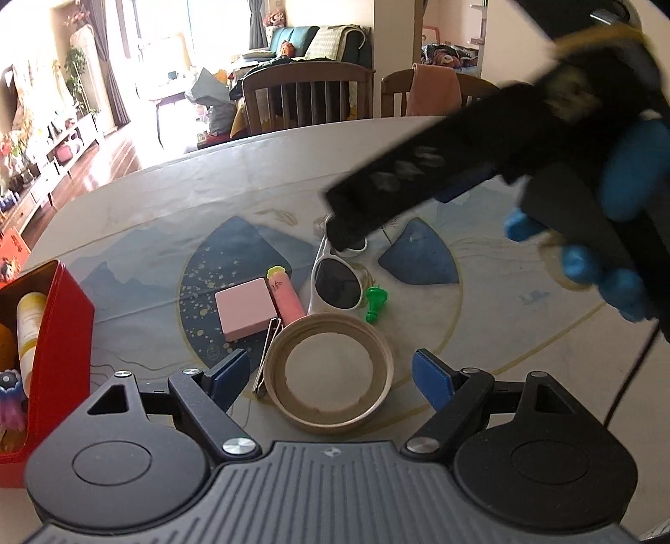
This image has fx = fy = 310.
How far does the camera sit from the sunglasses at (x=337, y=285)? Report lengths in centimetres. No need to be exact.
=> about 23 cm
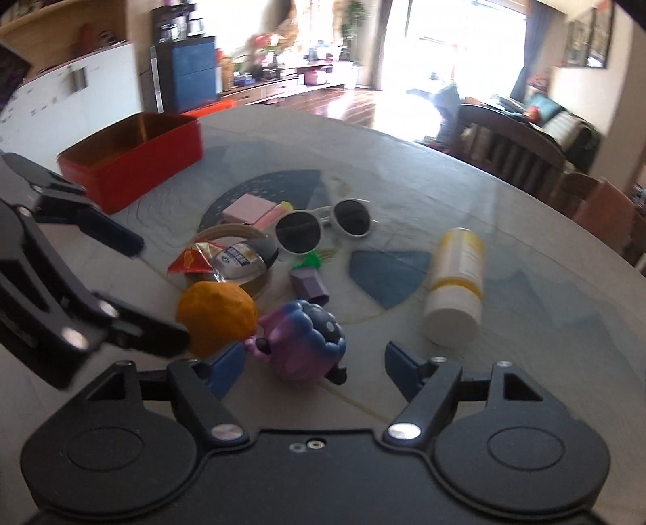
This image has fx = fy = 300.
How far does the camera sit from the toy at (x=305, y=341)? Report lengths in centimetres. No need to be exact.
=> about 17 cm
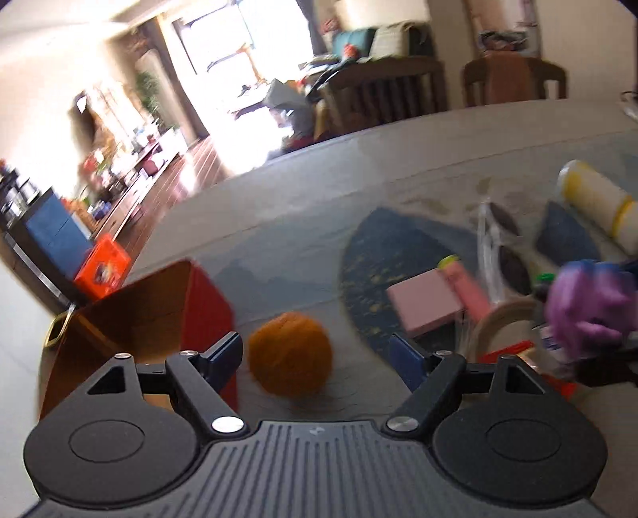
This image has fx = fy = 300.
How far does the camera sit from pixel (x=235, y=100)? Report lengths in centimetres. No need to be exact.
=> about 297 cm
